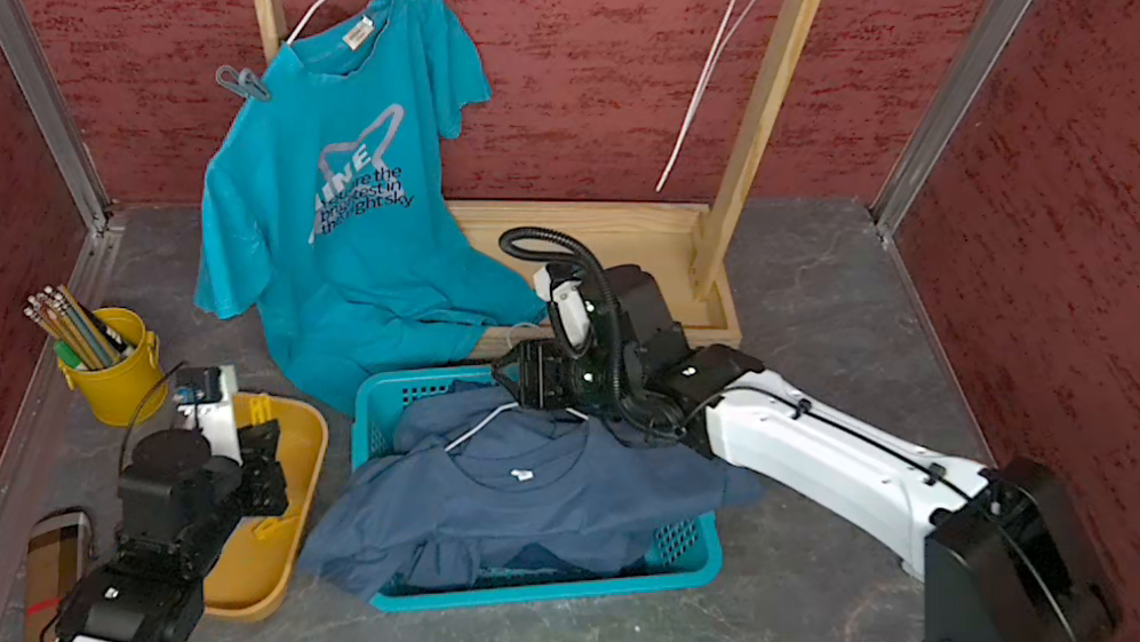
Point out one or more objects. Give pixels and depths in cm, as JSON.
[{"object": "teal t-shirt", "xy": [335, 211], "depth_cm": 99.3}, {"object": "grey clothespin on teal shoulder", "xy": [246, 82], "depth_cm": 70.9}, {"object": "coloured pencils bunch", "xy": [84, 338], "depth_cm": 92.6}]
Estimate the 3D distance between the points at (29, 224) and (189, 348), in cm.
27.1
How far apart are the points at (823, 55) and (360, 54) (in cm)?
61.1
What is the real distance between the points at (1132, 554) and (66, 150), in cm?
133.7
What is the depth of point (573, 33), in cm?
102.6
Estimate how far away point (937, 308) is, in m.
1.16
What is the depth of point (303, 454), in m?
0.92
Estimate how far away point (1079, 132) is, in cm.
89.9
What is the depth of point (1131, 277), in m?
0.83
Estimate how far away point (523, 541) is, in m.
0.82
